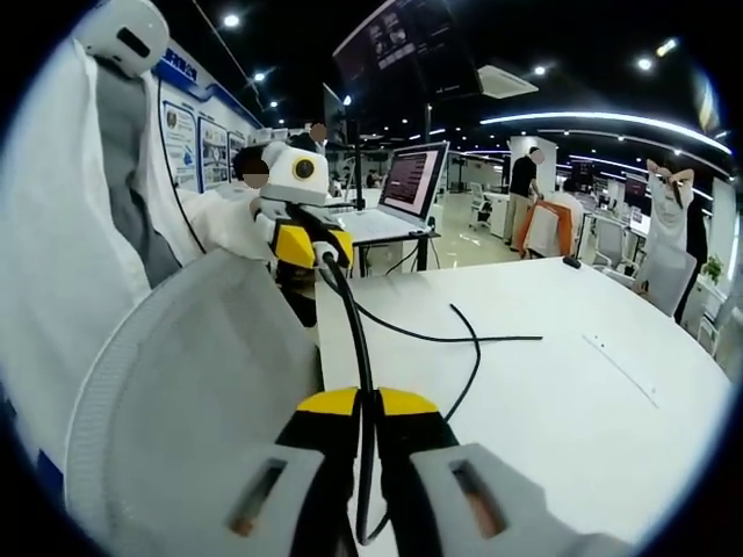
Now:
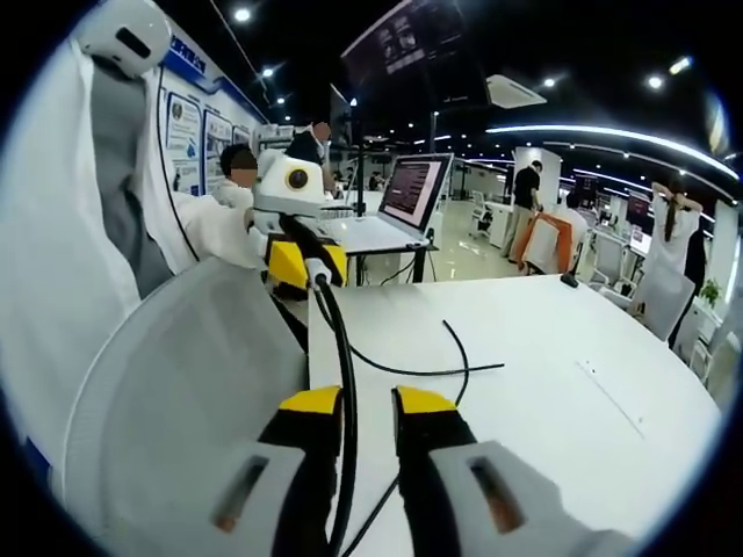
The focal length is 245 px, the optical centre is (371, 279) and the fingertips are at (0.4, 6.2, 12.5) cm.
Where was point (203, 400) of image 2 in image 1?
[215, 393]
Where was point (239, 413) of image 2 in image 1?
[252, 407]
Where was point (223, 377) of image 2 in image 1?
[235, 369]
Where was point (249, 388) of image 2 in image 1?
[260, 382]
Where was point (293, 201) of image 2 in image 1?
[299, 190]
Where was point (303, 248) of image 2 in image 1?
[310, 232]
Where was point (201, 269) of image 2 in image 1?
[209, 260]
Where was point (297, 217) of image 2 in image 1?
[303, 206]
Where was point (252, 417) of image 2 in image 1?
[266, 412]
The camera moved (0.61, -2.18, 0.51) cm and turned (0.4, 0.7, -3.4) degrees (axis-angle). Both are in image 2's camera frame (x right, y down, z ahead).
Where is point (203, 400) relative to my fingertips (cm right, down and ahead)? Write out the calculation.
Match in image 1: (215, 393)
Lens distortion: too large to triangulate
Depth by eye ≈ 18.4 cm
Right of the camera ≈ -17.2 cm
Down from the camera ≈ 12.5 cm
From the fingertips = (right, down, depth) − fingertips = (-17.2, 12.5, 18.4) − (0.4, 6.2, 12.5) = (-17.6, 6.3, 5.9) cm
Between the fingers? no
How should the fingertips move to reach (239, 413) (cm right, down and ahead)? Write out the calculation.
Match in image 1: (252, 407)
Lens distortion: too large to triangulate
Depth by eye ≈ 22.3 cm
Right of the camera ≈ -15.3 cm
Down from the camera ≈ 15.7 cm
From the fingertips = (right, down, depth) − fingertips = (-15.3, 15.7, 22.3) − (0.4, 6.2, 12.5) = (-15.7, 9.5, 9.8) cm
Between the fingers? no
